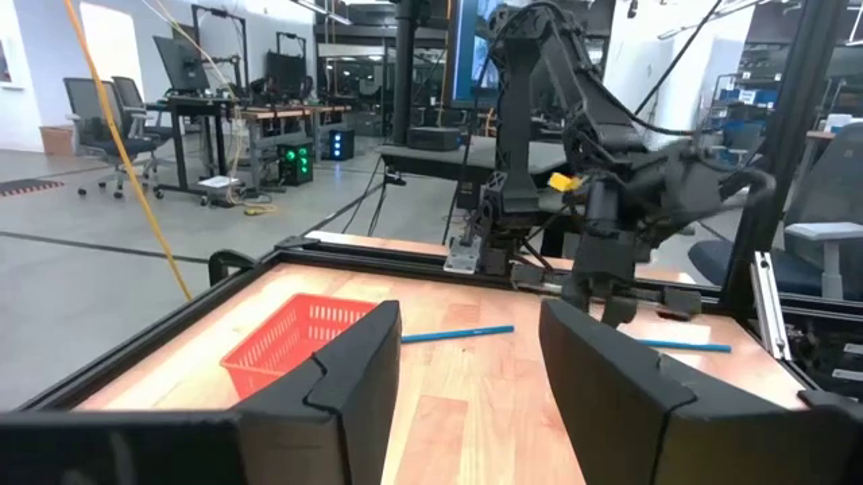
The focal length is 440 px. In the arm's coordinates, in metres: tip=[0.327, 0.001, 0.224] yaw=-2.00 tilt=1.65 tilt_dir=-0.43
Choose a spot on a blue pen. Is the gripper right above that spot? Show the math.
Blue pen: at (424, 337)
Where the gripper would land: below the image
Offset right in the image ≈ -0.010 m
Offset up in the image ≈ 0.386 m
Image right, in the arm's axes = (cos(yaw), sin(yaw)) = (cos(-2.00), sin(-2.00)) = (-0.416, -0.909)
Image up, in the arm's axes = (-sin(yaw), cos(yaw)) = (0.909, -0.416)
Move = offset right × image right + offset up × image up = -0.010 × (-0.416, -0.909) + 0.386 × (0.909, -0.416) = (0.355, -0.151) m
Goal = tip + move = (0.327, 0.001) + (0.355, -0.151) = (0.682, -0.150) m
Distance to move = √(0.355² + (-0.151)²) = 0.386 m
Lined up (within 0.02 m)? 0.386 ≥ 0.02, so no
